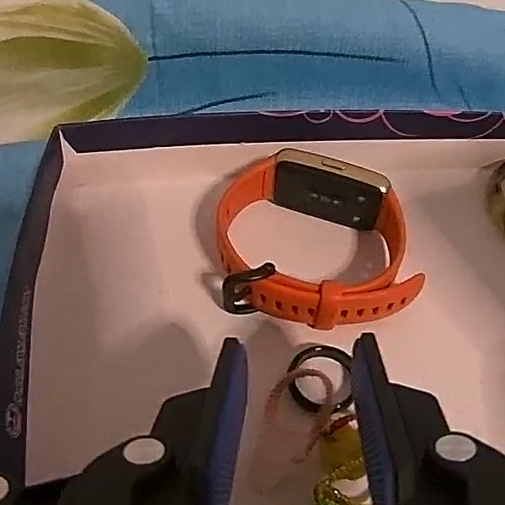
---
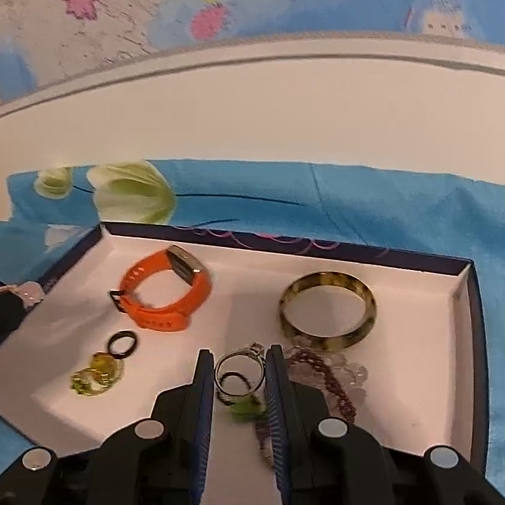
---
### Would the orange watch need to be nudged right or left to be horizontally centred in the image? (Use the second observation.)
Right

